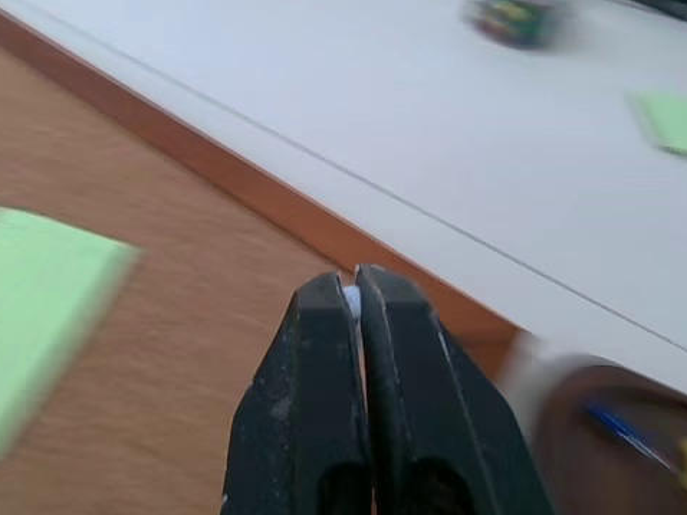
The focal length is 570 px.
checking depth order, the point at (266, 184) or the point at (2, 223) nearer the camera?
point at (2, 223)

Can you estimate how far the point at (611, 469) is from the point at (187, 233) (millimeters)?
142

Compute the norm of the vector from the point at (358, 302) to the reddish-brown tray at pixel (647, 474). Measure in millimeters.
121

